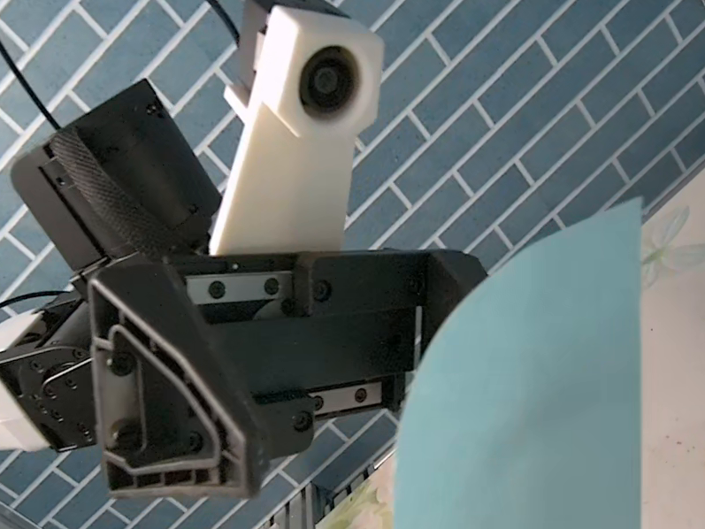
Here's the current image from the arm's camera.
Pixel (685, 525) is how far from the camera in inches? approximately 14.7 in
How far does the camera sit from pixel (497, 103) in inches? approximately 26.5 in
From the camera, how far is pixel (311, 279) in inches? approximately 7.7 in
Compare the depth of pixel (299, 242) and pixel (371, 165). Which is farther? pixel (371, 165)
Distance, pixel (497, 103) to pixel (371, 165) in inches? approximately 6.0 in
What's the distance to pixel (349, 283) from the camera position in inches? approximately 8.0 in
How far off is pixel (349, 283) from pixel (466, 124) in inches? approximately 20.2 in
